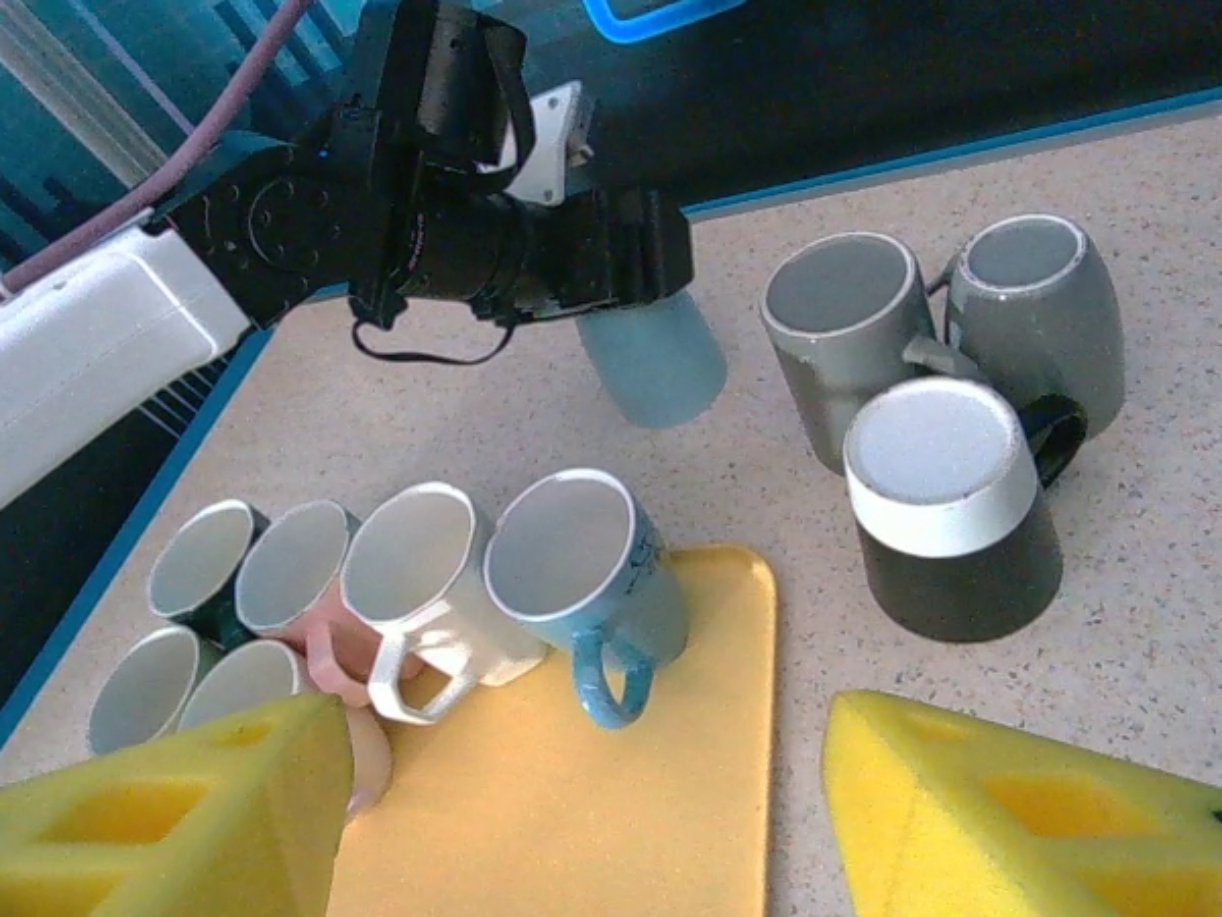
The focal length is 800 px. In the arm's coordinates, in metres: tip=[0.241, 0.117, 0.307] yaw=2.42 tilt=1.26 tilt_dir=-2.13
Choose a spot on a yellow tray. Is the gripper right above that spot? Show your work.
Yellow tray: at (522, 810)
Spot straight below the gripper: below the picture
Offset right in the picture ~ -0.182 m
Offset up in the picture ~ 0.107 m
Picture right, in the arm's axes = (cos(yaw), sin(yaw)) = (cos(2.42), sin(2.42)) = (-0.751, 0.661)
Picture up, in the arm's axes = (-sin(yaw), cos(yaw)) = (-0.661, -0.751)
Move = offset right * picture right + offset up * picture up = -0.182 * (-0.751, 0.661) + 0.107 * (-0.661, -0.751) = (0.066, -0.201) m
Goal = tip + move = (0.241, 0.117) + (0.066, -0.201) = (0.307, -0.084) m
Distance to move = sqrt(0.066**2 + (-0.201)**2) = 0.212 m
Lined up (within 0.02 m)? 0.212 >= 0.02, so no
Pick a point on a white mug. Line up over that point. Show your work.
White mug: at (414, 581)
Spot straight below the gripper: below the picture
Offset right in the picture ~ -0.208 m
Offset up in the picture ~ 0.207 m
Picture right, in the arm's axes = (cos(yaw), sin(yaw)) = (cos(2.42), sin(2.42)) = (-0.751, 0.661)
Picture up, in the arm's axes = (-sin(yaw), cos(yaw)) = (-0.661, -0.751)
Move = offset right * picture right + offset up * picture up = -0.208 * (-0.751, 0.661) + 0.207 * (-0.661, -0.751) = (0.019, -0.293) m
Goal = tip + move = (0.241, 0.117) + (0.019, -0.293) = (0.260, -0.176) m
Distance to move = sqrt(0.019**2 + (-0.293)**2) = 0.294 m
Lined up before the move (within 0.02 m)? 0.294 >= 0.02, so no
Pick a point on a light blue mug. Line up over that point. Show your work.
Light blue mug: at (577, 569)
Spot straight below the gripper: below the picture
Offset right in the picture ~ -0.120 m
Offset up in the picture ~ 0.203 m
Picture right, in the arm's axes = (cos(yaw), sin(yaw)) = (cos(2.42), sin(2.42)) = (-0.751, 0.661)
Picture up, in the arm's axes = (-sin(yaw), cos(yaw)) = (-0.661, -0.751)
Move = offset right * picture right + offset up * picture up = -0.120 * (-0.751, 0.661) + 0.203 * (-0.661, -0.751) = (-0.044, -0.232) m
Goal = tip + move = (0.241, 0.117) + (-0.044, -0.232) = (0.197, -0.115) m
Distance to move = sqrt((-0.044)**2 + (-0.232)**2) = 0.236 m
Lined up before the move (within 0.02 m)? 0.236 >= 0.02, so no
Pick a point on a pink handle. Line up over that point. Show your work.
Pink handle: at (328, 673)
Spot straight below the gripper: below the picture
Offset right in the picture ~ -0.244 m
Offset up in the picture ~ 0.155 m
Picture right, in the arm's axes = (cos(yaw), sin(yaw)) = (cos(2.42), sin(2.42)) = (-0.751, 0.661)
Picture up, in the arm's axes = (-sin(yaw), cos(yaw)) = (-0.661, -0.751)
Move = offset right * picture right + offset up * picture up = -0.244 * (-0.751, 0.661) + 0.155 * (-0.661, -0.751) = (0.081, -0.278) m
Goal = tip + move = (0.241, 0.117) + (0.081, -0.278) = (0.322, -0.161) m
Distance to move = sqrt(0.081**2 + (-0.278)**2) = 0.290 m
Lined up before the move (within 0.02 m)? 0.290 >= 0.02, so no
